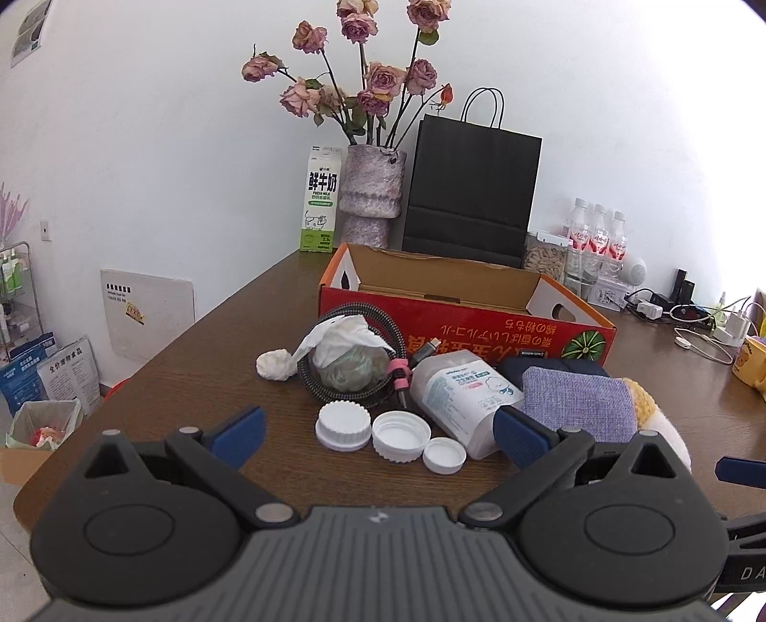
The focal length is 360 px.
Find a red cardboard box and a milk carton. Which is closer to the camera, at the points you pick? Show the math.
Red cardboard box: at (496, 312), depth ≈ 33.1 cm
Milk carton: at (317, 221), depth ≈ 74.3 cm
Depths: 33.1 < 74.3
Answer: red cardboard box
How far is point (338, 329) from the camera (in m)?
0.262
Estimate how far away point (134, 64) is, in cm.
68.4
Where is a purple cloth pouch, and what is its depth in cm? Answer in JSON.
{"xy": [597, 405], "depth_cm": 22.6}
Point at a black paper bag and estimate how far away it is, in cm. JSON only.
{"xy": [474, 175], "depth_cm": 66.9}
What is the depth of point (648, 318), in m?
0.677
